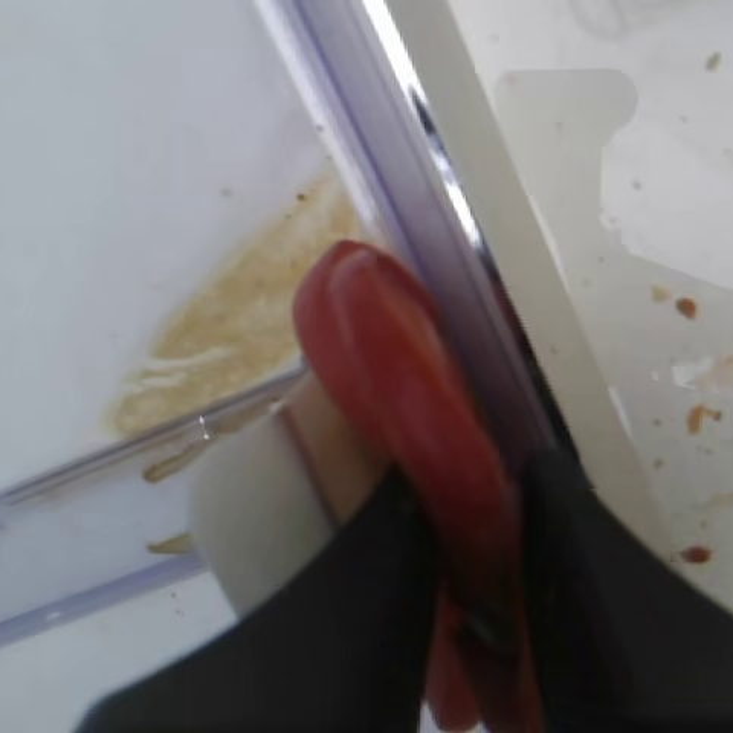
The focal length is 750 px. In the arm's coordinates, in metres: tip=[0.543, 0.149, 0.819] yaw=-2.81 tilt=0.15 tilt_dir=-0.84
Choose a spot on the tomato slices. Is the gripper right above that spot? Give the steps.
Tomato slices: pixel (405, 445)
Spot straight below the gripper: (482, 504)
Gap right in the picture ~ -0.010 m
Gap up in the picture ~ 0.015 m
Picture right, in the arm's axes = (cos(yaw), sin(yaw)) = (cos(-2.81), sin(-2.81)) = (-0.946, -0.326)
Picture up, in the arm's axes = (-sin(yaw), cos(yaw)) = (0.326, -0.946)
Move = gap right * picture right + gap up * picture up = -0.010 * (-0.946, -0.326) + 0.015 * (0.326, -0.946) = (0.014, -0.011) m
Target = tip + move = (0.543, 0.149) + (0.014, -0.011) = (0.557, 0.138) m
Distance to move = sqrt(0.014**2 + (-0.011)**2) = 0.018 m
Lined up (within 0.02 m)? 0.018 < 0.02, so yes
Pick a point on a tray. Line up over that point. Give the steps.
Tray: pixel (490, 290)
Spot straight below the gripper: (482, 504)
Gap right in the picture ~ 0.000 m
Gap up in the picture ~ 0.028 m
Picture right, in the arm's axes = (cos(yaw), sin(yaw)) = (cos(-2.81), sin(-2.81)) = (-0.946, -0.326)
Picture up, in the arm's axes = (-sin(yaw), cos(yaw)) = (0.326, -0.946)
Move = gap right * picture right + gap up * picture up = 0.000 * (-0.946, -0.326) + 0.028 * (0.326, -0.946) = (0.009, -0.026) m
Target = tip + move = (0.543, 0.149) + (0.009, -0.026) = (0.552, 0.123) m
Distance to move = sqrt(0.009**2 + (-0.026)**2) = 0.028 m
Lined up before moving (within 0.02 m)? 0.028 >= 0.02, so no
